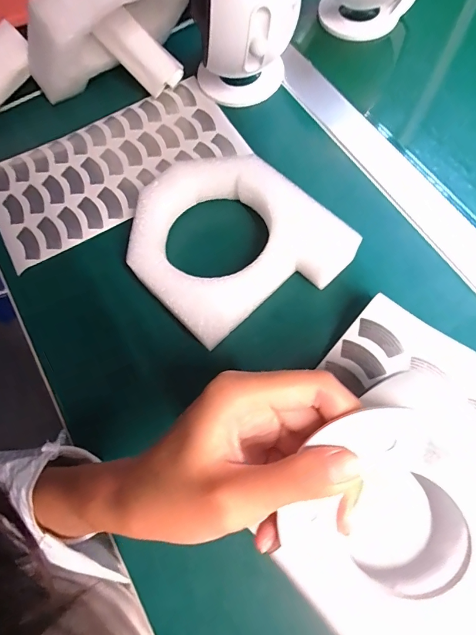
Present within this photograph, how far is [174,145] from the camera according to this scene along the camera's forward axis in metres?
0.381

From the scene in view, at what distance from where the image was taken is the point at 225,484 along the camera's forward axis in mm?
145

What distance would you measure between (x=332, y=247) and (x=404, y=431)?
19.5 centimetres

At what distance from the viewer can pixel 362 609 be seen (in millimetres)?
152

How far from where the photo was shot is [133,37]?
0.333 m

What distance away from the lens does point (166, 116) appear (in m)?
0.399

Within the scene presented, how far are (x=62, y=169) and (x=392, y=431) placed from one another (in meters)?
0.386

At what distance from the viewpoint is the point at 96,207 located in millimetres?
366

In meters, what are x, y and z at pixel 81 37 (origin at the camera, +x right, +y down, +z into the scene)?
(-0.133, -0.238, 0.321)

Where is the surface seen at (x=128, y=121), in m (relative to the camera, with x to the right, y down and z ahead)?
(-0.115, -0.208, 0.399)

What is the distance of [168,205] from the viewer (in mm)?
339

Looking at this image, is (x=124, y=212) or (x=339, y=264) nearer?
(x=339, y=264)

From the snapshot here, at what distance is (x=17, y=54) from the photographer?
37.4 centimetres

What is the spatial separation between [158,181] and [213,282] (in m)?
0.109

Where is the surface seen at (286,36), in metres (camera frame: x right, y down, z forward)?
(0.044, -0.256, 0.344)

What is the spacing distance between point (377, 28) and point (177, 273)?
386 mm

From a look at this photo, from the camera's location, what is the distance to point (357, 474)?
147 millimetres

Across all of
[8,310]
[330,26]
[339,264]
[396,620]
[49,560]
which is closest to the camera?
[396,620]

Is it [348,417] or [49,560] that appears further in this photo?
[49,560]

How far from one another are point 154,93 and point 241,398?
38.1 centimetres

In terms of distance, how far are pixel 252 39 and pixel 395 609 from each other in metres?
0.394

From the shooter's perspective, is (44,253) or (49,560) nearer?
(49,560)

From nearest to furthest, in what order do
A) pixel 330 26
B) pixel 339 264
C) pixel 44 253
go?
pixel 339 264 < pixel 44 253 < pixel 330 26
